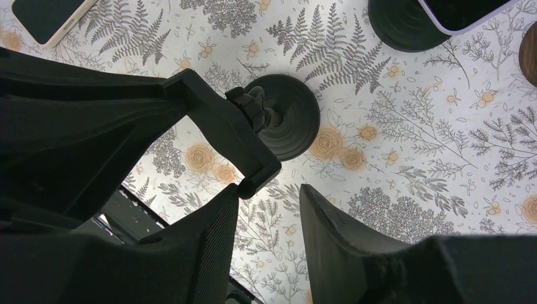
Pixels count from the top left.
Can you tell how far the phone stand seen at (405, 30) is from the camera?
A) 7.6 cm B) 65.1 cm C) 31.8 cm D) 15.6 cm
C)
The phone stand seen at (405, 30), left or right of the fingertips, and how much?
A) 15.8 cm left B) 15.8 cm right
B)
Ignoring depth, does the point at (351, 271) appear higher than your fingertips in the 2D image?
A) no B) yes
A)
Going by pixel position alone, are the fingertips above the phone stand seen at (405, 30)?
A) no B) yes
A)
